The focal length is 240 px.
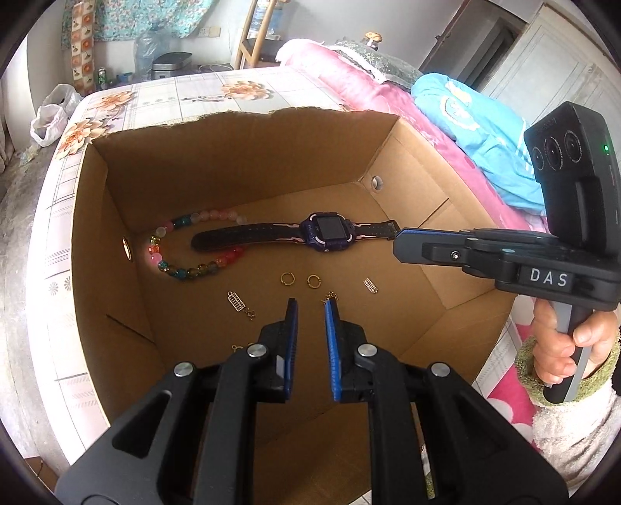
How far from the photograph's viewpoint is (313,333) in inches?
7.73

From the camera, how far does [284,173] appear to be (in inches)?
9.03

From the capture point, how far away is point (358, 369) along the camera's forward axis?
0.073m

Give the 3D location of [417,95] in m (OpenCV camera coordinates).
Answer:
(0.348, -0.505, 0.615)

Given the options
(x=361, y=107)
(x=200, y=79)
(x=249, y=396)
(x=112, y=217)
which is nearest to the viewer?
(x=249, y=396)

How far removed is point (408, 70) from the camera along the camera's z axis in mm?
709

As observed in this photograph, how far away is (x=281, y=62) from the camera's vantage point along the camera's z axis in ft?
2.050

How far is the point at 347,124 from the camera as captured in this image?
0.209 m

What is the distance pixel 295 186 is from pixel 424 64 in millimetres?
2616

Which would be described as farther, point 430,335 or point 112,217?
point 430,335

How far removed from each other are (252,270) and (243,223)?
49mm

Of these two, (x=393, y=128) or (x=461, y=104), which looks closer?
(x=393, y=128)

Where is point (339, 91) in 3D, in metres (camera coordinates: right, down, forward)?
(0.068, -0.393, 0.503)

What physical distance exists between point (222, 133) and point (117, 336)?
148 mm

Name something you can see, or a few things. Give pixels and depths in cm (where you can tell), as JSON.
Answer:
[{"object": "purple watch", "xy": [328, 233], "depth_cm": 23.8}, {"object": "pink quilt", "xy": [388, 100], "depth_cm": 48.5}, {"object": "blue garment", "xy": [477, 132], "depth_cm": 47.8}, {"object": "flower-patterned tablecloth", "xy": [194, 93], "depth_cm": 33.8}, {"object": "open cardboard box", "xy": [97, 241]}, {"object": "coloured bead bracelet", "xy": [170, 253]}]

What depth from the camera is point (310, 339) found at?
0.193 metres

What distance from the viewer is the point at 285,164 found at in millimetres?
219
